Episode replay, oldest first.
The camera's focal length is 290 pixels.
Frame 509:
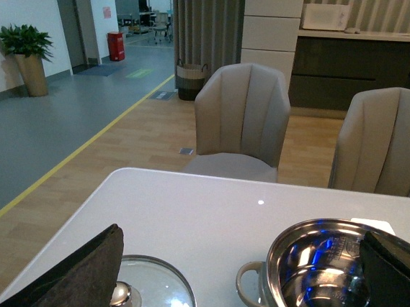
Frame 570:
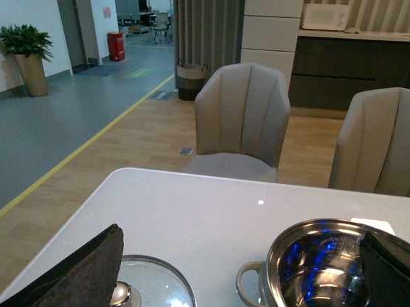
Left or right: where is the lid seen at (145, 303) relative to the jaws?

left

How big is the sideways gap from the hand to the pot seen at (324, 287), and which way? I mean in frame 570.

16.2 cm right

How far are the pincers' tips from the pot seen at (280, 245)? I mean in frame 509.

32.3 cm

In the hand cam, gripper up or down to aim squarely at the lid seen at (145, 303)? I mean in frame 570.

down

